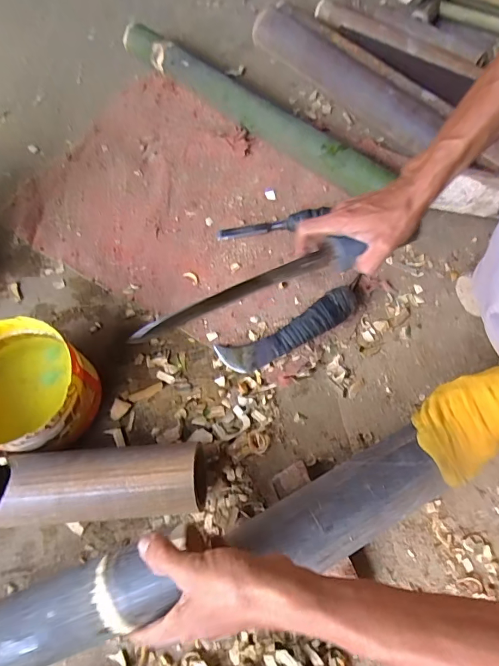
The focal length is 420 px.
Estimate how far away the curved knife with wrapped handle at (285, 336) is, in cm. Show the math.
Endpoints: (222, 363), (364, 295)
True span ≈ 22.4 cm
Span in the image = √((364 - 222)² + (363 - 295)²) = 157 px
Distance = focal length × true span / span in the image = 420 × 22.4 / 157 = 59.9 cm
